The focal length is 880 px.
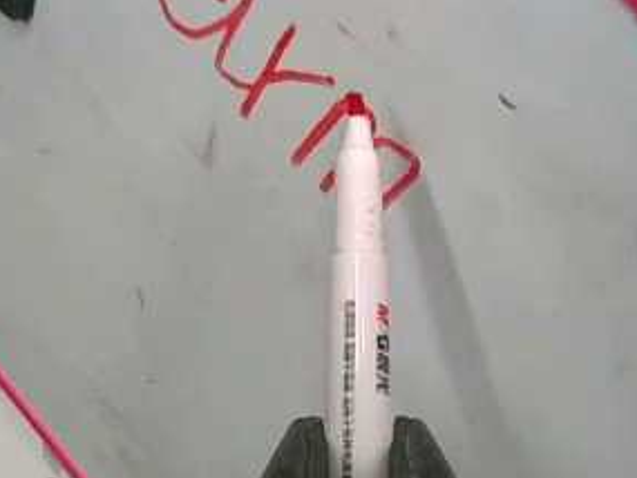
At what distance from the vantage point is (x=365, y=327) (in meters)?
0.132

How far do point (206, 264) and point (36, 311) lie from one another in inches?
3.83

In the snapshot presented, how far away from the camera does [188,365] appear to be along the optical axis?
0.850 ft

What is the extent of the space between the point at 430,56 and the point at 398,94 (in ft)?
0.036

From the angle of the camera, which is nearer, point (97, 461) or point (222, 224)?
point (222, 224)

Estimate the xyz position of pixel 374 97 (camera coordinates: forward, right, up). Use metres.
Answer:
(0.184, 0.012, 0.029)

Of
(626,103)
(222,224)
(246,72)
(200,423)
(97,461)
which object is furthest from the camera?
(97,461)

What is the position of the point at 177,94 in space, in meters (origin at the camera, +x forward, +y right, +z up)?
(0.224, -0.034, 0.035)

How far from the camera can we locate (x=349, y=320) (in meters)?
0.133

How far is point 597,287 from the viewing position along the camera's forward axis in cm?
16.3

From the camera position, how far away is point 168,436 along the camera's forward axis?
28.1cm

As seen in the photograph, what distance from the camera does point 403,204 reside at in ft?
0.615

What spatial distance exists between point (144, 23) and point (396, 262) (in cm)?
8.8

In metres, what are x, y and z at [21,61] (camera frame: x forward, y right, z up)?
(0.262, -0.085, 0.050)

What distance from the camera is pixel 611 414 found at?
16.9 cm

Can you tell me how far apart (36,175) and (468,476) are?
0.162 meters

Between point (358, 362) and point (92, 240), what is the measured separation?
0.522ft

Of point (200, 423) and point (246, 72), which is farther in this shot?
point (200, 423)

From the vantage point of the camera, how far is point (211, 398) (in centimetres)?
25.7

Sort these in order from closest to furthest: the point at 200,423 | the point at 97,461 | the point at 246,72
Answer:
the point at 246,72, the point at 200,423, the point at 97,461

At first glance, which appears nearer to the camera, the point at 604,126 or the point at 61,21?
the point at 604,126

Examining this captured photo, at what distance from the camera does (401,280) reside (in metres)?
0.194

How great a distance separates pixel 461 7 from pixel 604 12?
2.8cm
